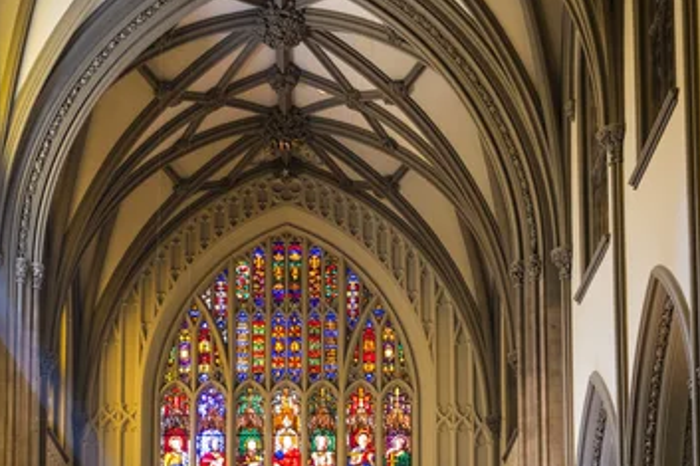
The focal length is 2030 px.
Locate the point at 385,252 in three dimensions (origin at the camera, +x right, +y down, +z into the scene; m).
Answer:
(0.69, 0.38, 39.30)

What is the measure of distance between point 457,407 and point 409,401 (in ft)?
3.22

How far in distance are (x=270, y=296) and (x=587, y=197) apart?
47.3 feet

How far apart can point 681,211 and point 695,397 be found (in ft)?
6.41

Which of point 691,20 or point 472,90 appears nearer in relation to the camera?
point 691,20

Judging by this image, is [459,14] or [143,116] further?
[143,116]

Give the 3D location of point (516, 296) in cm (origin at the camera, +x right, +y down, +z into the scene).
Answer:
(253, 97, 3105)

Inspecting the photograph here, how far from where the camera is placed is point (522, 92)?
90.7 feet

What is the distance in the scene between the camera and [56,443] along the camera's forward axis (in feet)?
114

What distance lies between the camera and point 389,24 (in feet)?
94.5

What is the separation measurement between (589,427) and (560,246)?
336 cm

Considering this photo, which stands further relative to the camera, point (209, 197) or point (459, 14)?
point (209, 197)

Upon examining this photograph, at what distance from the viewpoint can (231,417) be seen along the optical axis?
127ft

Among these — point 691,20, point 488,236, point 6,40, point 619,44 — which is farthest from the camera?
point 488,236

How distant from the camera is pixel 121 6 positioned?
2851cm

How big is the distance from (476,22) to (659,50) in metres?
6.95

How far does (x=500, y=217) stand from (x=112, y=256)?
879 cm

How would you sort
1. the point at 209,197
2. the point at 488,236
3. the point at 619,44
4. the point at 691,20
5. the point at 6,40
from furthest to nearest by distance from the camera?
the point at 209,197 → the point at 488,236 → the point at 6,40 → the point at 619,44 → the point at 691,20

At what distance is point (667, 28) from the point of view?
68.4 ft

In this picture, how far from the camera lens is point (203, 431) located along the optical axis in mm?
38766

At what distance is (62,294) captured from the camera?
110 ft

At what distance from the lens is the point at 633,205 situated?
72.7 ft

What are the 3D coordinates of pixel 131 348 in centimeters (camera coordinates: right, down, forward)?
(-417, 220, 3877)
